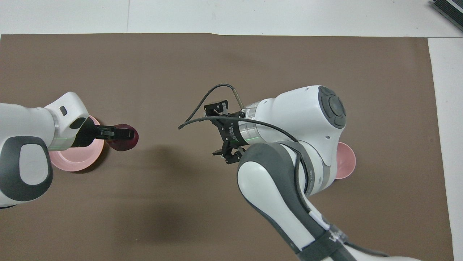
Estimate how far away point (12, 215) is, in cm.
82.3
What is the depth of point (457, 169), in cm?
86.8
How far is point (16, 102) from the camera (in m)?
0.890
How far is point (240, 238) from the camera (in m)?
0.829
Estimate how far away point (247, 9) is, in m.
0.957
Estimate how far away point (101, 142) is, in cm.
85.4
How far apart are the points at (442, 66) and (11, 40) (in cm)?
161.5
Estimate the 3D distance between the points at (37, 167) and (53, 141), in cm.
7.3
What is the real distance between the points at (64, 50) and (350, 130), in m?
1.091
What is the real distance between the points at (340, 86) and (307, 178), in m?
0.652
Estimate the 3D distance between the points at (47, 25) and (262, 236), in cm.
110.7
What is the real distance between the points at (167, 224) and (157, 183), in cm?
14.1
